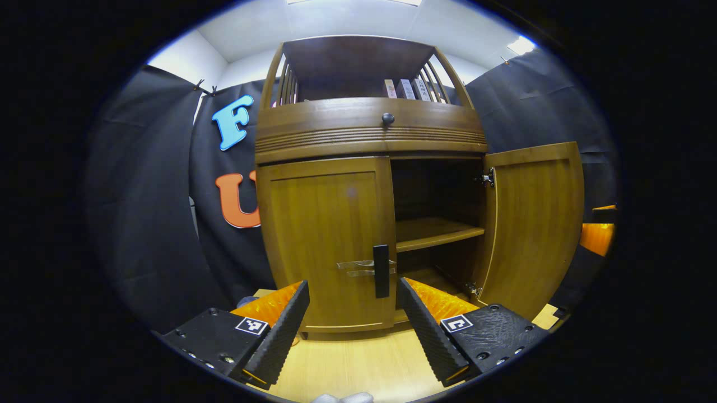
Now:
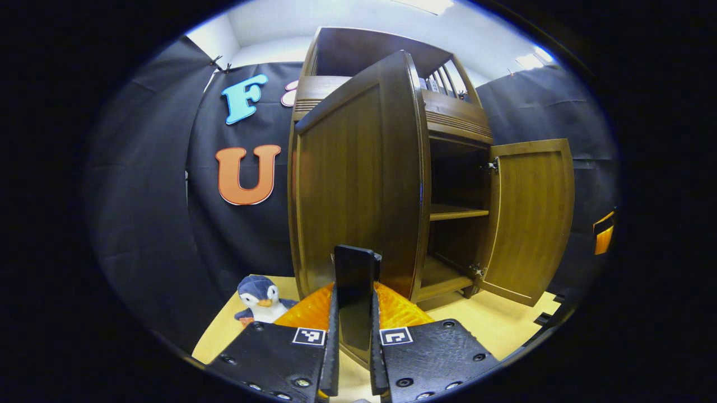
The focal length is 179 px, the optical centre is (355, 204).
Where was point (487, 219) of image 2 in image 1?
[483, 239]
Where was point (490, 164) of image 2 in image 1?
[486, 177]
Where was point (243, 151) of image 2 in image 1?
[239, 176]
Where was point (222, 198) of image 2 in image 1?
[226, 222]
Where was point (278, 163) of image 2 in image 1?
hidden
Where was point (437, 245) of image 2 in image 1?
[438, 258]
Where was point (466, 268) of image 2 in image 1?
[463, 285]
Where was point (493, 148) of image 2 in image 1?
[488, 157]
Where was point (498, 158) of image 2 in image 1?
[494, 169]
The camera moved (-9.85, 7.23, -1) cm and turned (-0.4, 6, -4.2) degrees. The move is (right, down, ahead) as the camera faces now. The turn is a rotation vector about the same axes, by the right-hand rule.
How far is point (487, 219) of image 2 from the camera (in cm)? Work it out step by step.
Match in image 1: (483, 239)
Lens distortion: too large to triangulate
Depth ~ 42.2 cm
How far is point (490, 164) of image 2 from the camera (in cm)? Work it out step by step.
Match in image 1: (486, 177)
Lens distortion: too large to triangulate
Depth ~ 38.8 cm
